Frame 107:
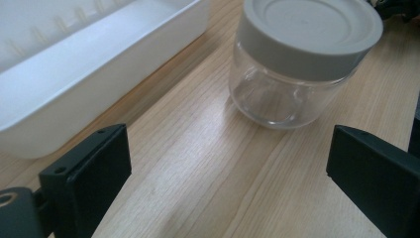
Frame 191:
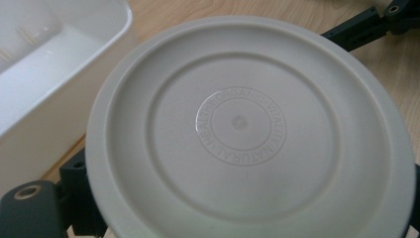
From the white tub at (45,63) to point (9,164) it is 0.123 meters.
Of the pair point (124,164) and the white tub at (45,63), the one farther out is the white tub at (45,63).
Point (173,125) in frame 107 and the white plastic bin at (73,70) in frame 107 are 0.120 meters apart.
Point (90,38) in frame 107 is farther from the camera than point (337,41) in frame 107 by 0.117 meters.
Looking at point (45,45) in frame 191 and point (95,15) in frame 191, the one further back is point (45,45) in frame 191.
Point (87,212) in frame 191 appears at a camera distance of 0.064 meters.
